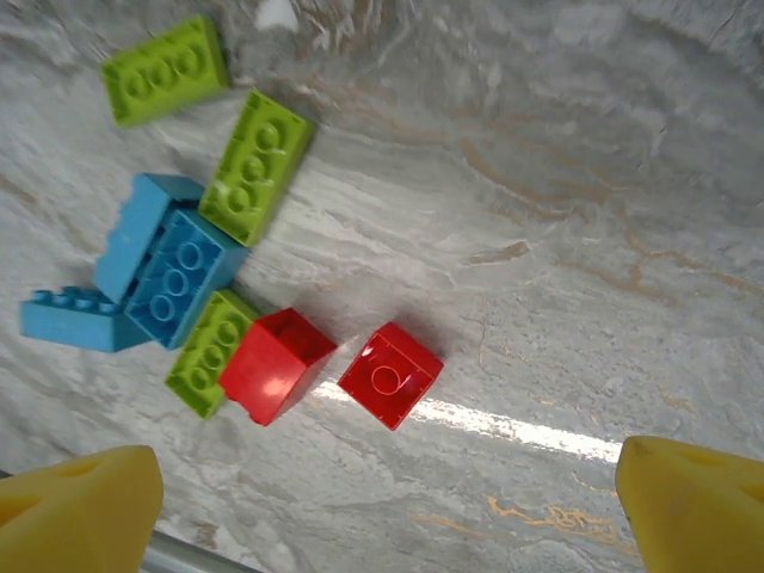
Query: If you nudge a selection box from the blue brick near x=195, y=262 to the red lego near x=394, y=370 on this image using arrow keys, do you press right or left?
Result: right
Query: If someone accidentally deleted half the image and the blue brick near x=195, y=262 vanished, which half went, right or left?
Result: left
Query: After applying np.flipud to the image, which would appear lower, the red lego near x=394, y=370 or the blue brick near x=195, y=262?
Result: the blue brick
